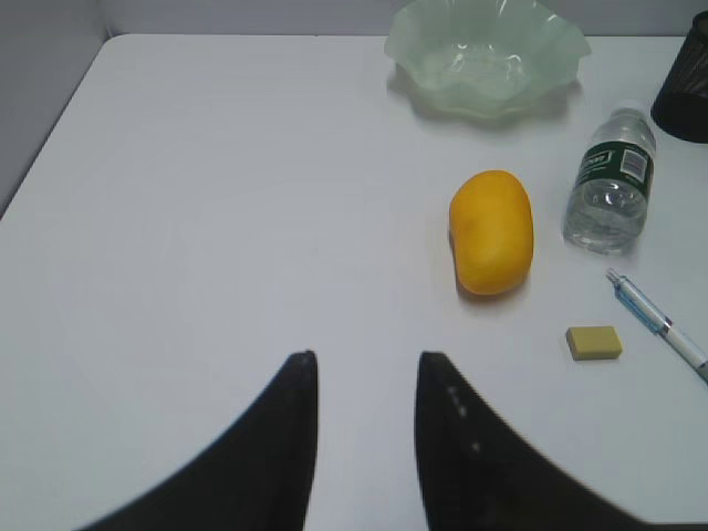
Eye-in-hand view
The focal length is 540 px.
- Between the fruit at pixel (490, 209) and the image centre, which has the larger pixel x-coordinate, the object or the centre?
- the object
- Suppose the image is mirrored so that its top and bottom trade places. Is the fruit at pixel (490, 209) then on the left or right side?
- right
